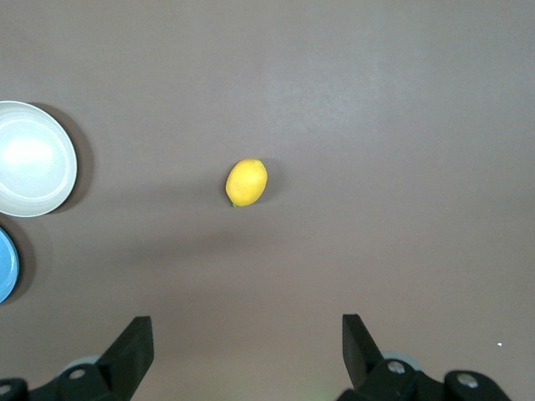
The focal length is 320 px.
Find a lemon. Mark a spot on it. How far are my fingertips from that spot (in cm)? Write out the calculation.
Where the fingertips would meet: pixel (248, 319), depth ~ 16.4 cm
Lemon: pixel (247, 177), depth ~ 52.2 cm
Forward = object depth - fingertip depth = 52.2 - 16.4 = 35.8 cm
Right of the fingertips ~ -2.4 cm
Down from the fingertips ~ -9.9 cm
Total distance = sqrt(forward**2 + right**2 + down**2) = sqrt(35.8**2 + (-2.4)**2 + (-9.9)**2) = 37.2 cm
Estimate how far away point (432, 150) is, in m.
0.570
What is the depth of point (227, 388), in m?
0.660
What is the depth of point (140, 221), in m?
0.594
